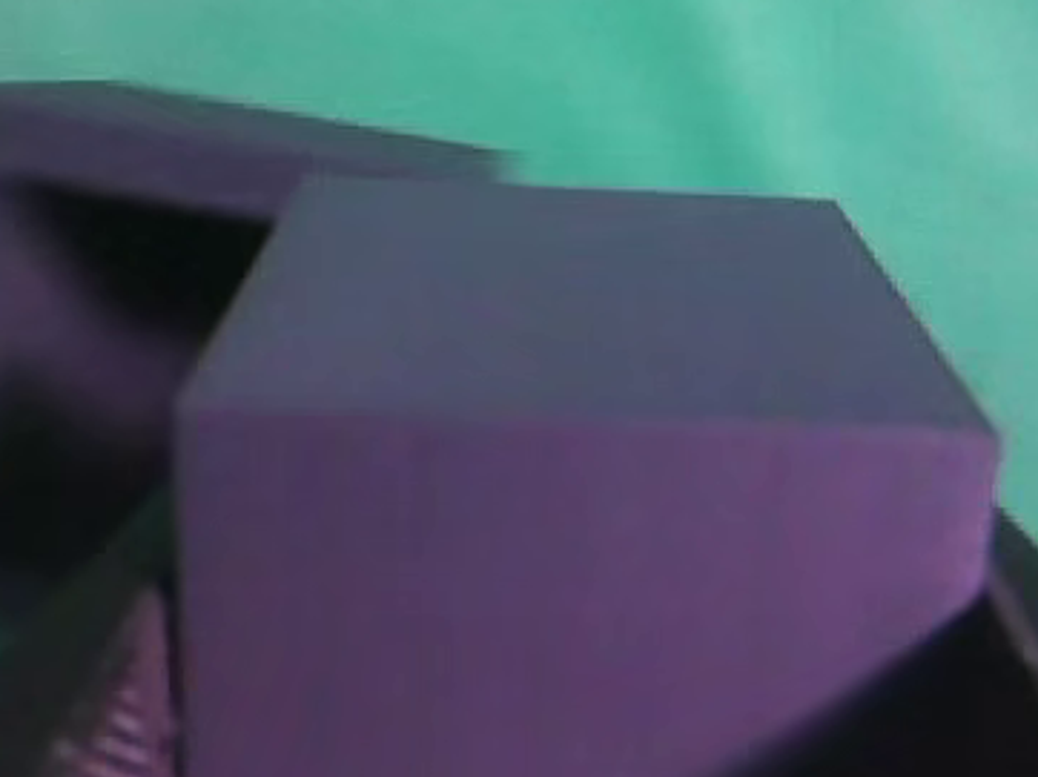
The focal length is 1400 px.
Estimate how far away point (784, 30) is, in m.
0.275
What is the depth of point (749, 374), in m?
0.105
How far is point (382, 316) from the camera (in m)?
0.110
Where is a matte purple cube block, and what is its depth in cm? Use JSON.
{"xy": [574, 483], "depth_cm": 9.7}
